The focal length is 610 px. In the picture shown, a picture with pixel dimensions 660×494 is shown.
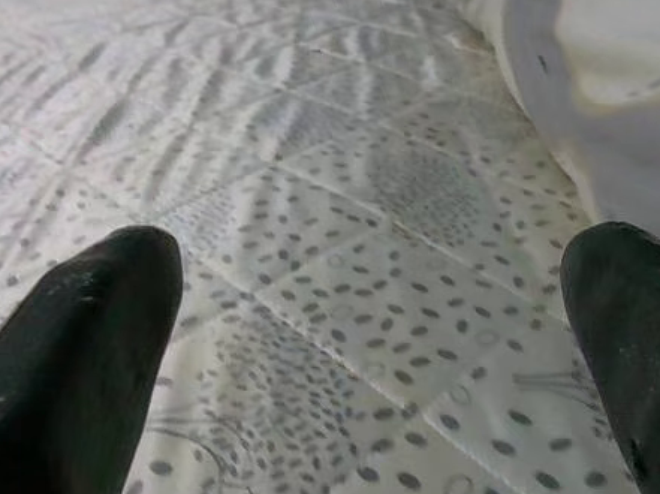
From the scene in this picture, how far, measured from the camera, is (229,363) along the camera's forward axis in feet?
0.873

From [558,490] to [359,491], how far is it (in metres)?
0.069

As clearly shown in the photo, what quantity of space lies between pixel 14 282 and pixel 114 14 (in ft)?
1.791

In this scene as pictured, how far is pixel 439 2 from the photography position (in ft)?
2.338

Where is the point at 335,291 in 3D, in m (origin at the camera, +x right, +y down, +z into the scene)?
(0.003, 0.021, 0.301)

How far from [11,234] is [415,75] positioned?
34.8cm

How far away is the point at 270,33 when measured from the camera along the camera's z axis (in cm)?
65.1

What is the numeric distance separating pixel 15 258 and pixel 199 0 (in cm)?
54.9

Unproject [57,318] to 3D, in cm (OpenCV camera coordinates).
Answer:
(-3.0, 0.8, 6.8)

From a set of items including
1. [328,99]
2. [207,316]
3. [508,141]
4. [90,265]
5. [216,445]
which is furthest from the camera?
[328,99]

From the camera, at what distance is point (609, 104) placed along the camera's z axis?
0.291 m

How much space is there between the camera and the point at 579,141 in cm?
32.6

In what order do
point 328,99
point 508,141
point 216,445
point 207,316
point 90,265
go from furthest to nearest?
point 328,99 → point 508,141 → point 207,316 → point 216,445 → point 90,265

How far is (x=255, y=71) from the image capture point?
55.9cm

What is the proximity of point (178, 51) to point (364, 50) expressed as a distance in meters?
0.191

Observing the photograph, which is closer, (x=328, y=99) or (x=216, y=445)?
(x=216, y=445)

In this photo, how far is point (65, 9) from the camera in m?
0.788

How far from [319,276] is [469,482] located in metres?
0.129

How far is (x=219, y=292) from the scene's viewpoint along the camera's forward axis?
304mm

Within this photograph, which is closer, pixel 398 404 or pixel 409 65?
pixel 398 404

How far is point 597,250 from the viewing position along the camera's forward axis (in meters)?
0.094

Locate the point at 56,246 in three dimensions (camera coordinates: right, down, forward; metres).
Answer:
(-0.155, -0.001, 0.347)

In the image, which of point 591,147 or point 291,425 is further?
point 591,147
